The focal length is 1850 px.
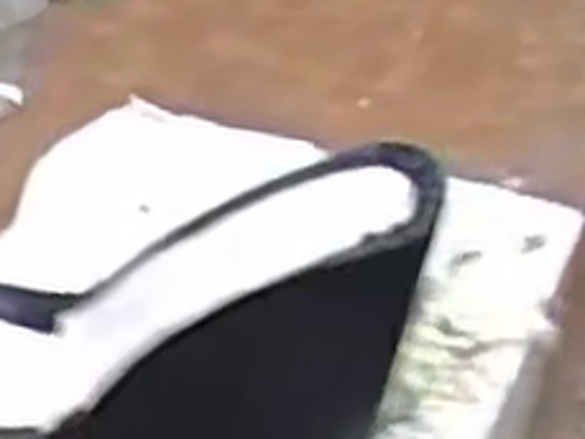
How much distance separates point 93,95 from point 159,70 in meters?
0.038

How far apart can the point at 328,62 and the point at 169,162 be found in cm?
15.6

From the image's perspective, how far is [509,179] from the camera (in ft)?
2.922

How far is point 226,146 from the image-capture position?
0.883m

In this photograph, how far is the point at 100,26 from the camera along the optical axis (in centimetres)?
96.6

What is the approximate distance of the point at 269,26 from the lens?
102.6 cm

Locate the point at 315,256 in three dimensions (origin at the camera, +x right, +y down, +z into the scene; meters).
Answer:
(0.007, 0.012, 0.599)

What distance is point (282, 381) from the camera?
68.1cm

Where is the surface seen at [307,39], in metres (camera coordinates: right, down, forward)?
(0.008, -0.098, 1.011)

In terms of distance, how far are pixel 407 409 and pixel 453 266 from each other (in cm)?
10.2

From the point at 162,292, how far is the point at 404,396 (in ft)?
0.493

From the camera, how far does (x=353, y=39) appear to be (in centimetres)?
100.9

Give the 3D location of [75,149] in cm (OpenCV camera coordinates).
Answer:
(-10.1, -3.3, 86.0)

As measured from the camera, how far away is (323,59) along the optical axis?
3.247ft

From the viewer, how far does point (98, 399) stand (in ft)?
2.078

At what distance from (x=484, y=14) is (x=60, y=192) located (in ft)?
0.962

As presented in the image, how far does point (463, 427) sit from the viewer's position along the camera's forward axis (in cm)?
72.4
